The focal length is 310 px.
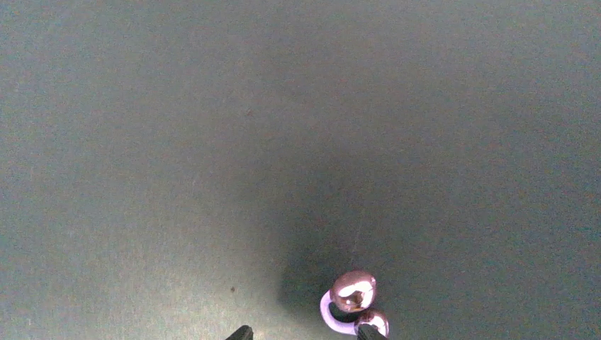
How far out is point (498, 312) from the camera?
12.7cm

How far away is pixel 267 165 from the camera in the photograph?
0.468 feet

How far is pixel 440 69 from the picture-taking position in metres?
0.14

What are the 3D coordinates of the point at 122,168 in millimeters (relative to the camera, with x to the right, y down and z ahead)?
(-84, -1, 147)

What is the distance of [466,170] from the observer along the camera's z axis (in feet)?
0.45

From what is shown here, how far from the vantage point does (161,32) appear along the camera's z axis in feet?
0.51

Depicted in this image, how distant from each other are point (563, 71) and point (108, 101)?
21.8cm

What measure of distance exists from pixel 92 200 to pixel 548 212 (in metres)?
0.21

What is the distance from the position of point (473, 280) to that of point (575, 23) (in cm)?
12.9

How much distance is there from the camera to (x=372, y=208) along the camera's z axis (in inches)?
5.38

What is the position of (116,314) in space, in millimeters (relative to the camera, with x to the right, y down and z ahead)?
(-81, 64, 137)

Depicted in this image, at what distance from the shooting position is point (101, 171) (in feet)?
0.48

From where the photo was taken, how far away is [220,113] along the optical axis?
0.485 feet

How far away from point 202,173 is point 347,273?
8.0 centimetres

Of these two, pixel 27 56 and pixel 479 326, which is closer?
pixel 479 326

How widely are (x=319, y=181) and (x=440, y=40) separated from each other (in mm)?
89

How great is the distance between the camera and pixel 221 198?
142 mm

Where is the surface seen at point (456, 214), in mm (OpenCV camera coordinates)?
(70, 19, 134)

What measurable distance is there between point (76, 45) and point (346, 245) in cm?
17.0

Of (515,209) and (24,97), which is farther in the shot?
(24,97)

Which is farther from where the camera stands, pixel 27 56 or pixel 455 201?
pixel 27 56
